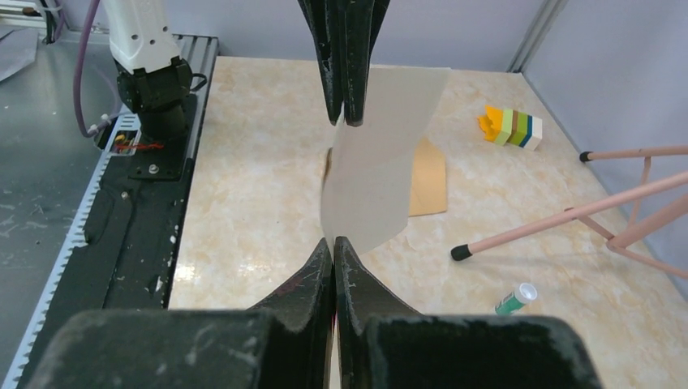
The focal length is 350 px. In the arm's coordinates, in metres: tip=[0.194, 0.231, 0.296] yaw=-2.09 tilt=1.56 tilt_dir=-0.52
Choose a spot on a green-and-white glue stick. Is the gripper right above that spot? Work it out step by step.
Green-and-white glue stick: at (524, 293)
Spot straight below the gripper: (294, 387)
Offset right in the picture ≈ 0.244 m
Offset up in the picture ≈ 0.087 m
Picture right, in the arm's axes = (cos(yaw), sin(yaw)) = (cos(-2.09), sin(-2.09)) = (-0.496, -0.868)
Picture up, in the arm's axes = (-sin(yaw), cos(yaw)) = (0.868, -0.496)
Move = offset right × picture right + offset up × picture up = 0.244 × (-0.496, -0.868) + 0.087 × (0.868, -0.496) = (-0.046, -0.255) m
New position = tip + move = (0.194, 0.231) + (-0.046, -0.255) = (0.148, -0.024) m
Length of the move = √((-0.046)² + (-0.255)²) = 0.259 m
Lined up (within 0.02 m)? 0.259 ≥ 0.02, so no
